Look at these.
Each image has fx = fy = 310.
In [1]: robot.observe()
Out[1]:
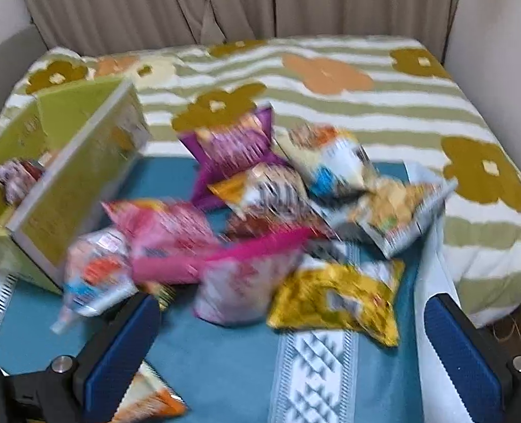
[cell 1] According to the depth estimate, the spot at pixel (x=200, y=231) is 30 cm from the camera.
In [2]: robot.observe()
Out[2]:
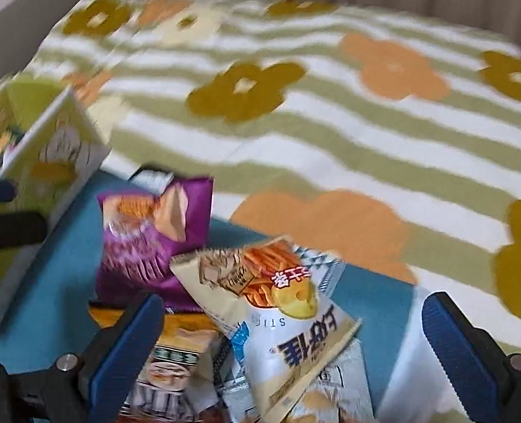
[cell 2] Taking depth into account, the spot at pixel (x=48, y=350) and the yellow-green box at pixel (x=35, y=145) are 22 cm apart.
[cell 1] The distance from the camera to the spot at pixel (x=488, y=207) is 54 cm.
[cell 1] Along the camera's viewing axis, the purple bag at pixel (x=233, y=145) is 35 cm out.
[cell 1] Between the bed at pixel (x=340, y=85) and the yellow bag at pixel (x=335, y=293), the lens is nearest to the yellow bag.
